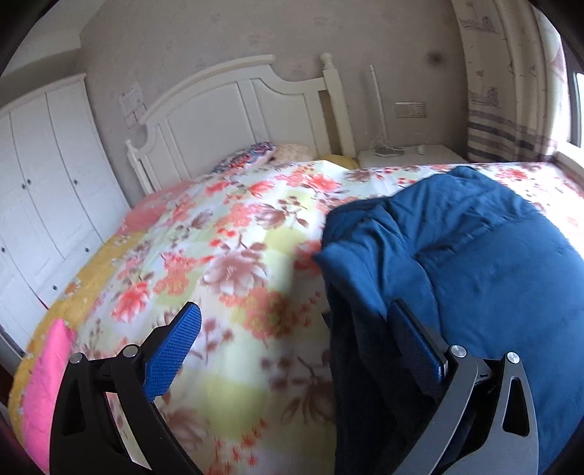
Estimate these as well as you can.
The real-world distance between pixel (319, 131) and pixel (295, 348) is approximately 42.5 inches.
Between pixel (104, 181) and pixel (194, 320), the one lying at greater depth is pixel (104, 181).
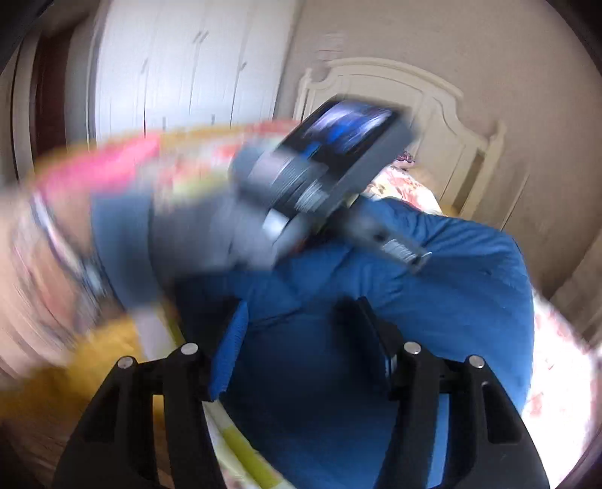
The real-world distance between pixel (202, 342) and pixel (279, 182) is approximately 3.2 inches.
Between pixel (202, 342) and pixel (292, 85), the one lying at greater depth is pixel (292, 85).
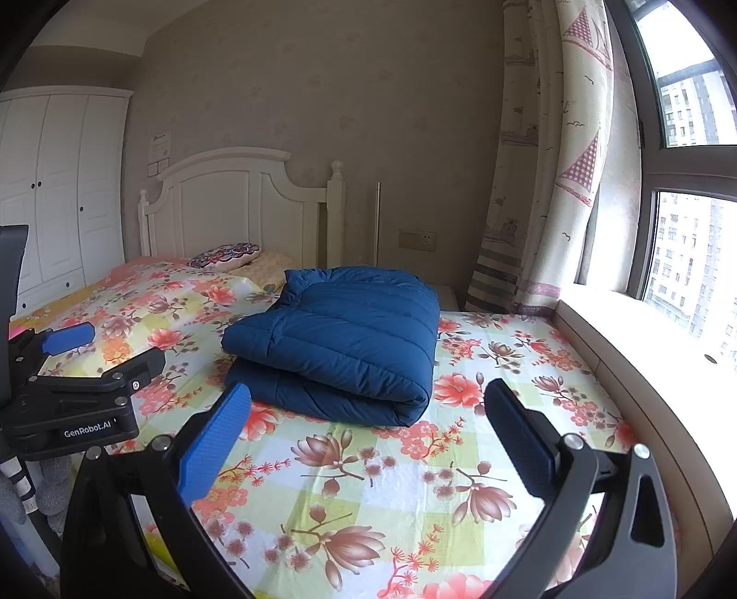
The real-world distance between pixel (188, 279) and pixel (551, 320) is approximately 35.6 inches.
Between pixel (306, 342) and pixel (481, 210), the one lying at greater depth is pixel (481, 210).
